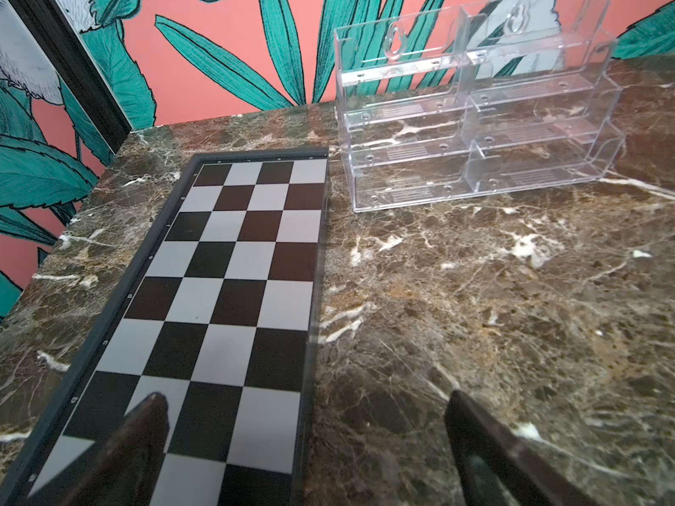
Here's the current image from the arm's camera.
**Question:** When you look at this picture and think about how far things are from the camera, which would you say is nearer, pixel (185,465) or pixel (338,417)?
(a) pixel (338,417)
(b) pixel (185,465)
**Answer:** (b) pixel (185,465)

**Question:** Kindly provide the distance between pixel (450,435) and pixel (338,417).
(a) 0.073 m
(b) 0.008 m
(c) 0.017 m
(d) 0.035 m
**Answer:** (a) 0.073 m

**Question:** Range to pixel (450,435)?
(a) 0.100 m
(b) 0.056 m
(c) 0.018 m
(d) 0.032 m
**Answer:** (a) 0.100 m

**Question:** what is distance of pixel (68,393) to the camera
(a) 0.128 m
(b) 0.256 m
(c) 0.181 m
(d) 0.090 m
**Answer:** (a) 0.128 m

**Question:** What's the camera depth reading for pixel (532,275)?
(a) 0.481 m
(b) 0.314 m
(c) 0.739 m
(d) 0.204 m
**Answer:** (d) 0.204 m

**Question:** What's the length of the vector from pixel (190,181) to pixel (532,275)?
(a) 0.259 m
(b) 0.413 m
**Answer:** (a) 0.259 m

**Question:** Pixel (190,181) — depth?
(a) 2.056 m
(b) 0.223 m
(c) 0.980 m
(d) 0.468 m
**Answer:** (b) 0.223 m

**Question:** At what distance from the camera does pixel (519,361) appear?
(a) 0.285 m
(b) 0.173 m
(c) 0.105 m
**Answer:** (b) 0.173 m

